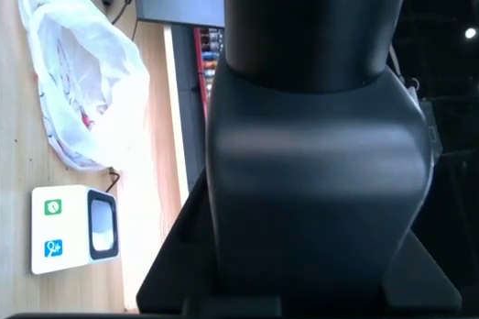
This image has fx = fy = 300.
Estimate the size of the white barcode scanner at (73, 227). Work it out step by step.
Physical size: about 11.4 cm
Edges: (31, 231), (116, 225)
Size in the image = sqrt((116 - 31)^2 + (231 - 225)^2) = 85 px
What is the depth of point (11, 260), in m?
0.302
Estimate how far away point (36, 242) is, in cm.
32.9
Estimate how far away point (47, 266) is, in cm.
32.7
